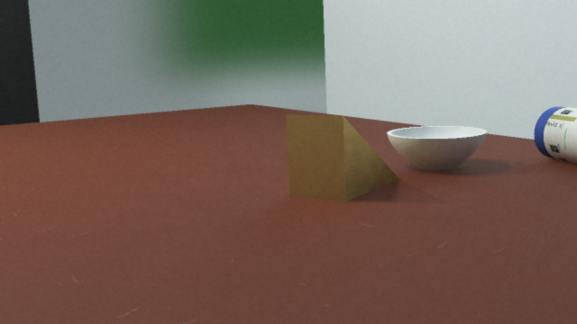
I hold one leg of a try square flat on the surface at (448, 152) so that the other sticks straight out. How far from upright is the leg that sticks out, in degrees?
52°
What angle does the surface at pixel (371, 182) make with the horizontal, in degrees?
90°
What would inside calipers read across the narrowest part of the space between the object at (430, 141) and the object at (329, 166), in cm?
3.3 cm
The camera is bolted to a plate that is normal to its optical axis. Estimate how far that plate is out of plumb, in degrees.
9°
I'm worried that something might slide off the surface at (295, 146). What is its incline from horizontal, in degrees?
90°
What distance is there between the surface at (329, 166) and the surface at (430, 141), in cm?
12.4 cm
